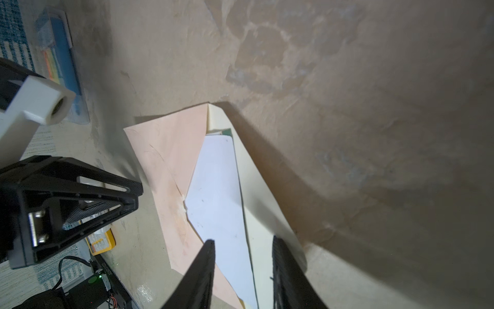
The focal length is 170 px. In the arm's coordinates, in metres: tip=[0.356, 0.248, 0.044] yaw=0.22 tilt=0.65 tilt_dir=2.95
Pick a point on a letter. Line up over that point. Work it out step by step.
Letter: at (216, 192)
Where the gripper would land: (265, 225)
Offset right in the picture ≈ -0.042 m
Offset up in the picture ≈ 0.011 m
Picture right, in the arm's axes = (cos(yaw), sin(yaw)) = (cos(0.22), sin(0.22)) = (0.976, 0.218)
Picture up, in the arm's axes = (-sin(yaw), cos(yaw)) = (-0.218, 0.976)
Move = offset right × picture right + offset up × picture up = -0.042 × (0.976, 0.218) + 0.011 × (-0.218, 0.976) = (-0.043, 0.002) m
New position = tip + move = (0.356, 0.248) + (-0.043, 0.002) = (0.313, 0.250) m
Length of the move = √((-0.043)² + 0.002²) = 0.043 m
Already lined up (within 0.02 m)? 0.043 ≥ 0.02, so no
